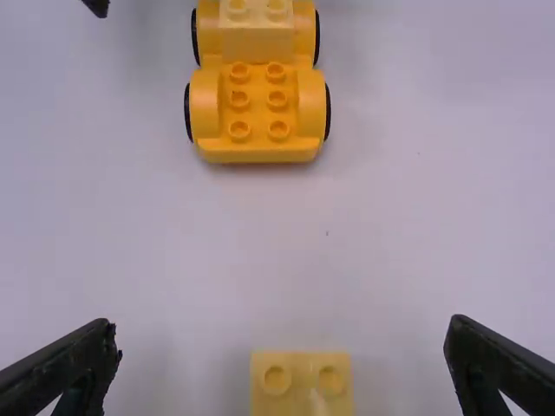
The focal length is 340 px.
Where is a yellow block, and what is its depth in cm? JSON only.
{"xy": [301, 381], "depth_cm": 10.3}
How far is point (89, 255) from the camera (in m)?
0.137
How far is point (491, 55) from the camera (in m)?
0.195
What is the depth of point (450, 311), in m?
0.134
